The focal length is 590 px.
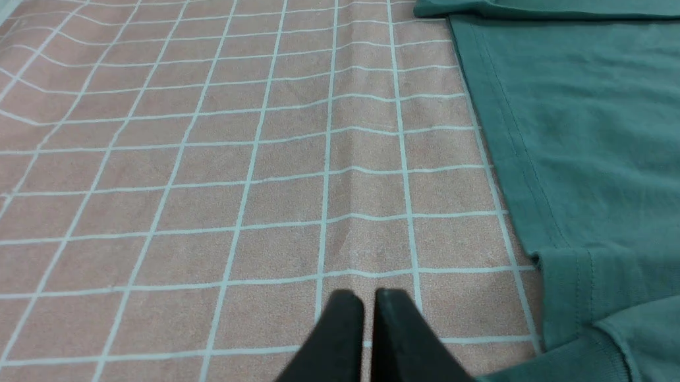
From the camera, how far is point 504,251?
29.7 cm

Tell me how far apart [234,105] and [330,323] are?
0.348 meters

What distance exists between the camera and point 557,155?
0.347 metres

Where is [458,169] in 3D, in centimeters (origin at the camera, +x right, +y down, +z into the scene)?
(7.0, -1.3, 34.7)

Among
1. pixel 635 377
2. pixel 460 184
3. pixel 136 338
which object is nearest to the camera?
pixel 635 377

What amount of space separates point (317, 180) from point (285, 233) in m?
0.045

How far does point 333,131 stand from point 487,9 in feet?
0.619

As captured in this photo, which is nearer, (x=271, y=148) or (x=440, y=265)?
(x=440, y=265)

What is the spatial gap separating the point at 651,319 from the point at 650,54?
0.786 feet

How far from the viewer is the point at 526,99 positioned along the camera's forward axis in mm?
392

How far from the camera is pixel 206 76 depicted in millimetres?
463

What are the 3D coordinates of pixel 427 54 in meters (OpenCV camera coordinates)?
(0.067, -0.105, 0.452)

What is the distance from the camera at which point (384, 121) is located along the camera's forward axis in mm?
390

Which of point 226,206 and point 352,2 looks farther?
point 352,2

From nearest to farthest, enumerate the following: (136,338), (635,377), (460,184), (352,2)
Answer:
(635,377)
(136,338)
(460,184)
(352,2)

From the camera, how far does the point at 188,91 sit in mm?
449

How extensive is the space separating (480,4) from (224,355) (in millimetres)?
352

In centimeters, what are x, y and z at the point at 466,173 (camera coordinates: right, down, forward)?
(7.3, -1.0, 34.4)

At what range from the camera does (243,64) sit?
472mm

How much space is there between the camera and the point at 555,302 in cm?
26.4

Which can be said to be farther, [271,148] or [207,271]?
[271,148]

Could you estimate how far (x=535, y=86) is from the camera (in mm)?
402

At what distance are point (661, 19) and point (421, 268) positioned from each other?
1.000 ft
